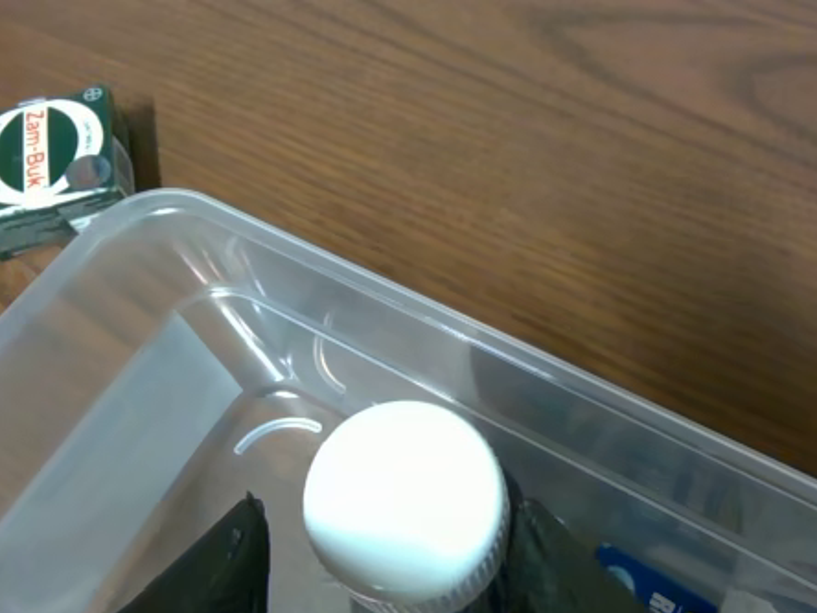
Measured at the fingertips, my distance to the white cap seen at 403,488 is 2 centimetres.
